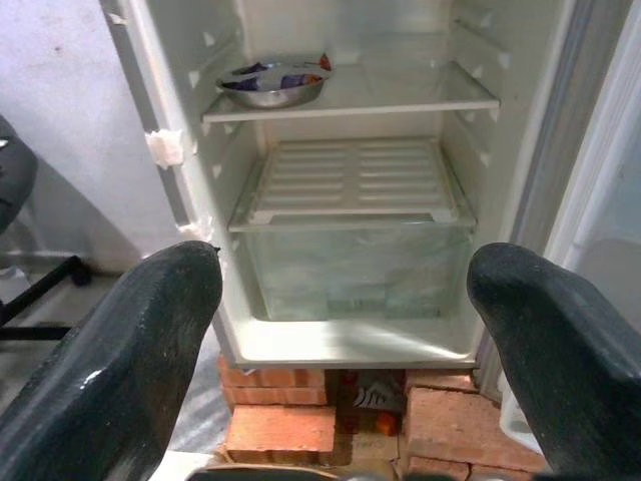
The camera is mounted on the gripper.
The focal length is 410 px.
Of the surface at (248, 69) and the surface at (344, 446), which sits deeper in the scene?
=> It's the surface at (344, 446).
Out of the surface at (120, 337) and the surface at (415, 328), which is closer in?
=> The surface at (120, 337), it seems.
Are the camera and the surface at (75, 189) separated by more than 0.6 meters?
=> yes
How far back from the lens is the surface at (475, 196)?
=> Roughly 0.595 meters from the viewpoint.
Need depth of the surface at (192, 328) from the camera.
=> 0.086 meters.
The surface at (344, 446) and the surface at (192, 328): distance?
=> Around 0.797 meters.
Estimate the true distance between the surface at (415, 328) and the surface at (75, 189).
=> About 0.901 meters.
